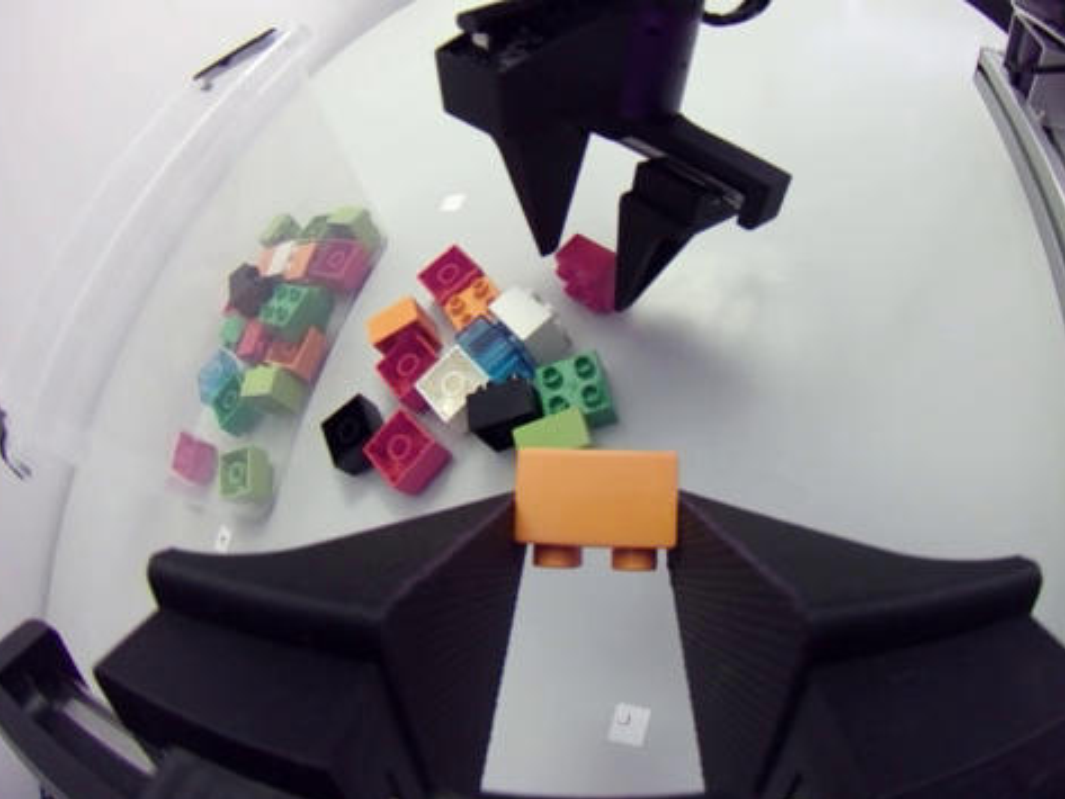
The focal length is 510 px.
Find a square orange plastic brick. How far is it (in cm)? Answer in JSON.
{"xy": [597, 496], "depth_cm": 10.0}
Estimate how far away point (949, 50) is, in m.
0.341
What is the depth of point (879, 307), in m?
0.242
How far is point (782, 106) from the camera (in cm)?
33.3
